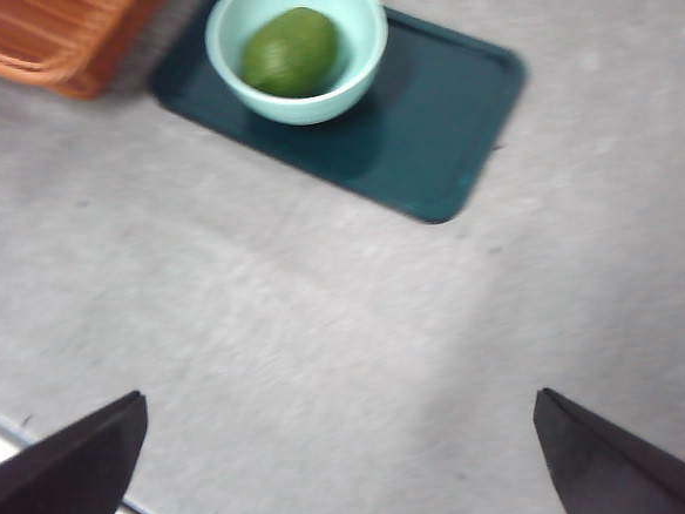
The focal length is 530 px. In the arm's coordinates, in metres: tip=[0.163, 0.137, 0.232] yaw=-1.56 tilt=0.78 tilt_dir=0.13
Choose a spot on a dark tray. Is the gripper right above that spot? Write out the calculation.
Dark tray: pixel (409, 147)
Going straight down, the gripper lands at: (380, 469)
Gap right in the picture ≈ 0.027 m
Gap up in the picture ≈ 0.228 m
Picture right, in the arm's axes = (cos(yaw), sin(yaw)) = (cos(-1.56), sin(-1.56)) = (0.011, -1.000)
Picture up, in the arm's axes = (-sin(yaw), cos(yaw)) = (1.000, 0.011)
Move = gap right * picture right + gap up * picture up = 0.027 * (0.011, -1.000) + 0.228 * (1.000, 0.011) = (0.228, -0.024) m
Goal = tip + move = (0.163, 0.137) + (0.228, -0.024) = (0.391, 0.113) m
Distance to move = sqrt(0.228^2 + (-0.024)^2) = 0.229 m
Lined up (within 0.02 m)? 0.229 >= 0.02, so no
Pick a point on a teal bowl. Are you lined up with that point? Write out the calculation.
Teal bowl: pixel (360, 20)
Going straight down, the gripper lands at: (380, 469)
Gap right in the picture ≈ -0.006 m
Gap up in the picture ≈ 0.301 m
Picture right, in the arm's axes = (cos(yaw), sin(yaw)) = (cos(-1.56), sin(-1.56)) = (0.011, -1.000)
Picture up, in the arm's axes = (-sin(yaw), cos(yaw)) = (1.000, 0.011)
Move = gap right * picture right + gap up * picture up = -0.006 * (0.011, -1.000) + 0.301 * (1.000, 0.011) = (0.301, 0.009) m
Goal = tip + move = (0.163, 0.137) + (0.301, 0.009) = (0.464, 0.146) m
Distance to move = sqrt(0.301^2 + 0.009^2) = 0.301 m
Lined up (within 0.02 m)? 0.301 >= 0.02, so no
